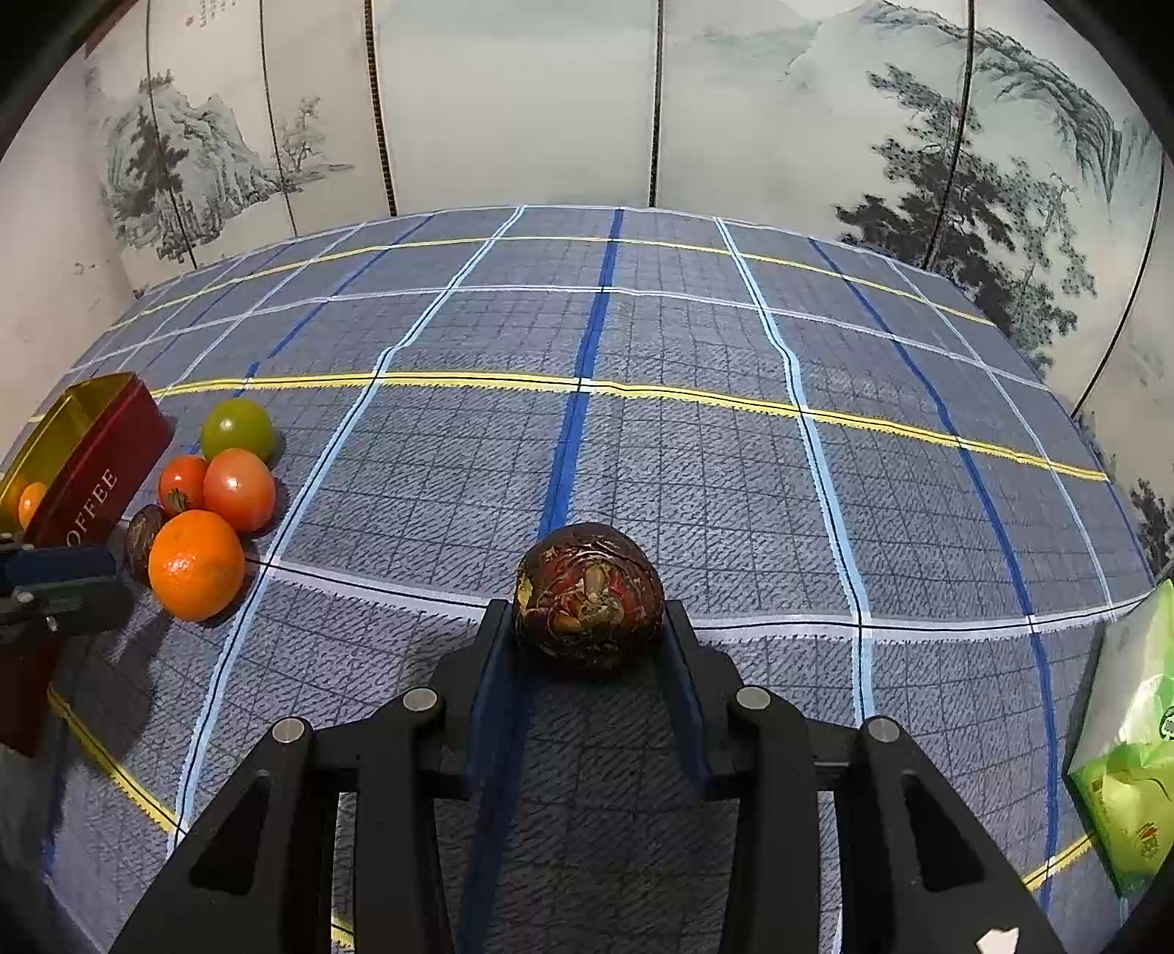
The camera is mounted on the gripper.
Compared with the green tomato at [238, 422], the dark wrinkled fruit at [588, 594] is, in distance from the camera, closer.
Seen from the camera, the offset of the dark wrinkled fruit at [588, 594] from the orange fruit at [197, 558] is 5.1 inches right, 0.1 inches down and 0.3 inches back.
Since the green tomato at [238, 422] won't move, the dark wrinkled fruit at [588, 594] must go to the left in the image to meet it.
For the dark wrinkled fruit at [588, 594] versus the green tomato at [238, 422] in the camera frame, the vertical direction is down.
